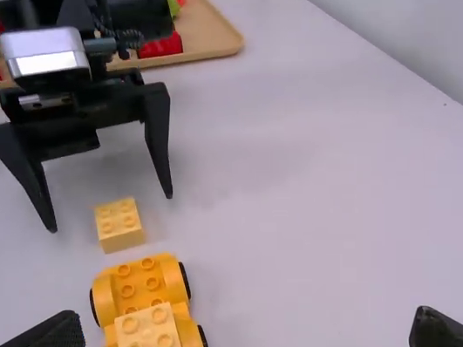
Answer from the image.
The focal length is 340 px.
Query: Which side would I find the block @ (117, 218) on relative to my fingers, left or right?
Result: Looks like left.
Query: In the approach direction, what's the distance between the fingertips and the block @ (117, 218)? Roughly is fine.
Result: Still 16 cm.
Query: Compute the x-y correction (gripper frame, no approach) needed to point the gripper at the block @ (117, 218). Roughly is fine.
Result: It's 10 cm to the left and 5 cm down.
